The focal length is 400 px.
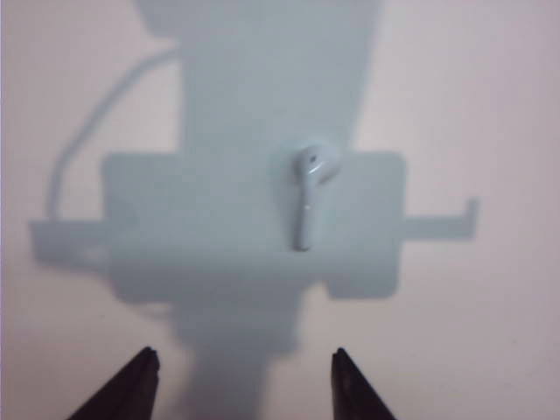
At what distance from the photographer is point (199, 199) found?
0.552ft

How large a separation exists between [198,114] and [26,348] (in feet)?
0.435

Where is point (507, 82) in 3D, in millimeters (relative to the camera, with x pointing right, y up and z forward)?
(91, 51, 163)

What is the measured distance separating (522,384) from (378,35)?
182mm

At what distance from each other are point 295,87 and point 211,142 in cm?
4.0

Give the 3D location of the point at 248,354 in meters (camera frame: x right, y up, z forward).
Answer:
(-0.017, -0.069, 0.188)

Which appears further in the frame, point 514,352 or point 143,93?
point 514,352

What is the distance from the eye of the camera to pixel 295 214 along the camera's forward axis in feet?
0.564

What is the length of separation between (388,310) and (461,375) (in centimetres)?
5.3

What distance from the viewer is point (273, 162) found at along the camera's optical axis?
0.544 ft

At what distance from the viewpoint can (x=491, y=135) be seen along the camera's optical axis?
168 mm

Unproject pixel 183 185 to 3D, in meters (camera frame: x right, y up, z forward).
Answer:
(-0.042, 0.010, 0.166)

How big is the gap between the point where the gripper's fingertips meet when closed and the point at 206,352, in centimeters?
9.9

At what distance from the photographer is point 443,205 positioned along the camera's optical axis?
0.174 meters

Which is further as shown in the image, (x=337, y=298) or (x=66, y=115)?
(x=337, y=298)

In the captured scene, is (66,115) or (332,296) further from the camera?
(332,296)

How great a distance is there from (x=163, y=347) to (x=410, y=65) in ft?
0.536

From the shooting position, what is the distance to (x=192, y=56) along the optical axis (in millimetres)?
154

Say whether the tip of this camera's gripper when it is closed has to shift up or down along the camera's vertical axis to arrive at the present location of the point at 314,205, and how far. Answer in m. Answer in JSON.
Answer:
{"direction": "up", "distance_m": 0.039}

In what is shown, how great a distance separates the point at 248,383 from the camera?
0.629 ft

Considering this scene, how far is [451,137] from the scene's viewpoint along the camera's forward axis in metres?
0.167

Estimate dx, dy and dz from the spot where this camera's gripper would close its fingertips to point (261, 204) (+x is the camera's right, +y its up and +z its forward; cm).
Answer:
(-0.1, 3.9, 7.4)

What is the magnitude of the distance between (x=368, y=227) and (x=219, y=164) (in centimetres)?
7.0

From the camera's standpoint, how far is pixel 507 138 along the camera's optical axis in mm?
168

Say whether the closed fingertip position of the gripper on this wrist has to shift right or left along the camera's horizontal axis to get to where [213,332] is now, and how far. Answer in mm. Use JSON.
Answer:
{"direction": "left", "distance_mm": 24}
